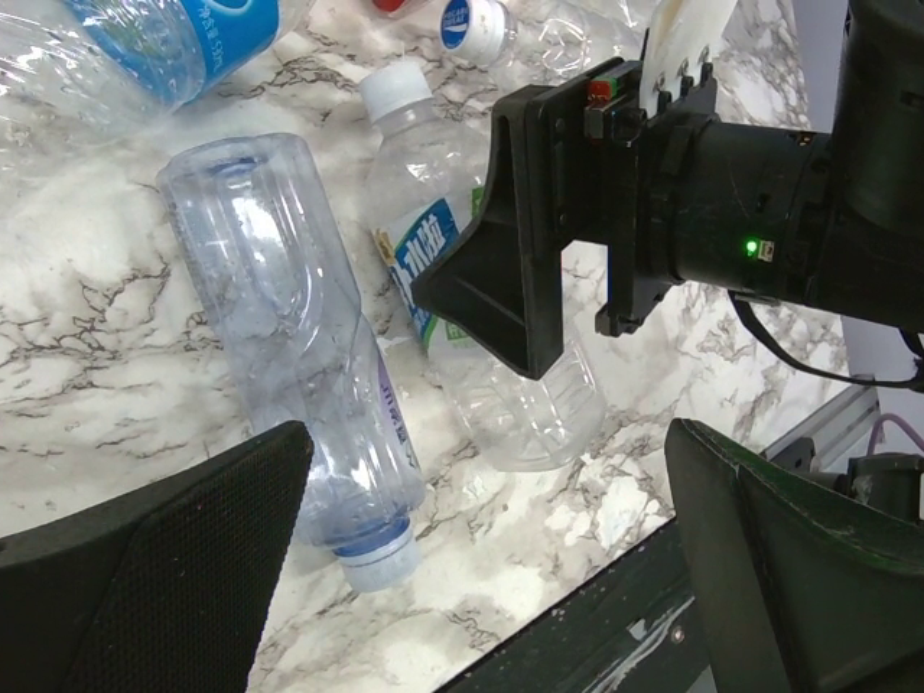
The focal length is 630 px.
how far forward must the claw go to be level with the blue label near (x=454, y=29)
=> 24.5 centimeters
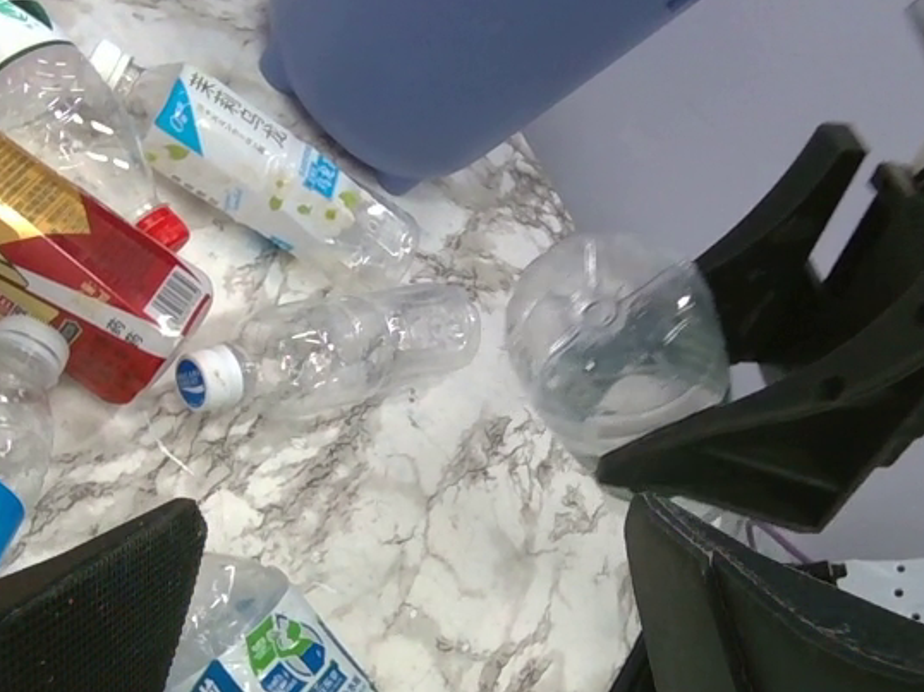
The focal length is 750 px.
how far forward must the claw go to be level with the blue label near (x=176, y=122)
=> 29.8 centimeters
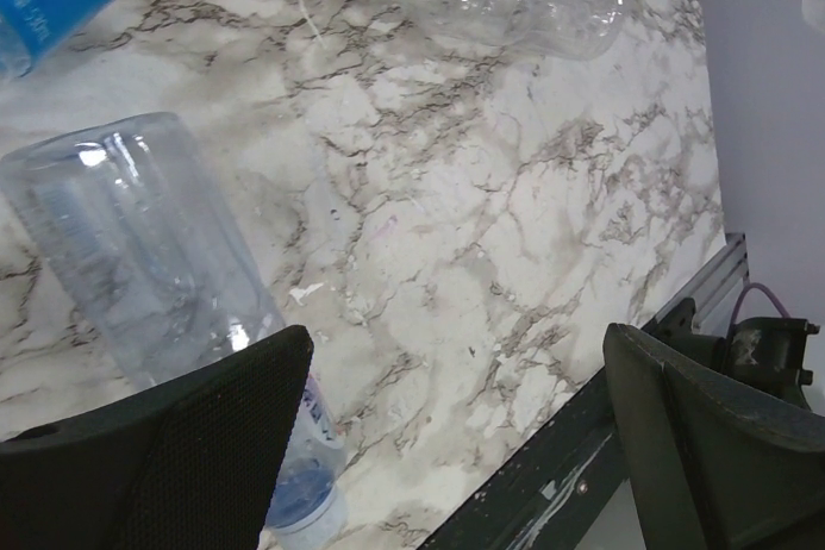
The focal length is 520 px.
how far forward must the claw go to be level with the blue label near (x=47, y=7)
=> 6.8 centimeters
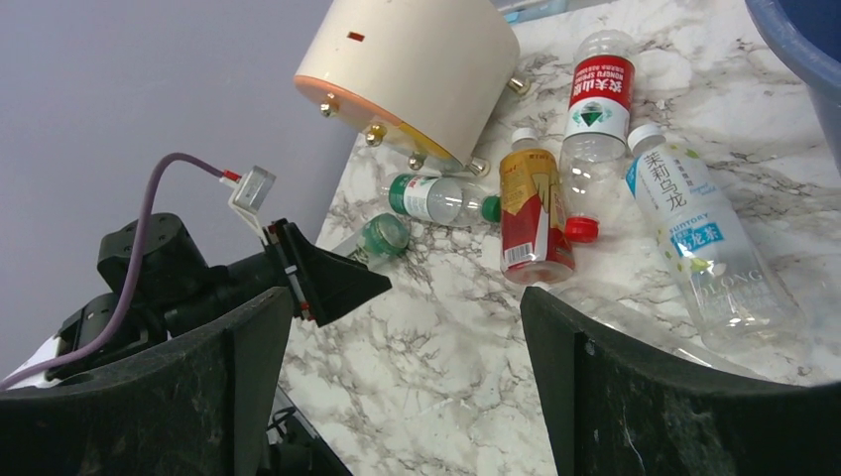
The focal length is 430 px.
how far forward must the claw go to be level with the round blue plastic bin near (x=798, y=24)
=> 5.9 centimeters
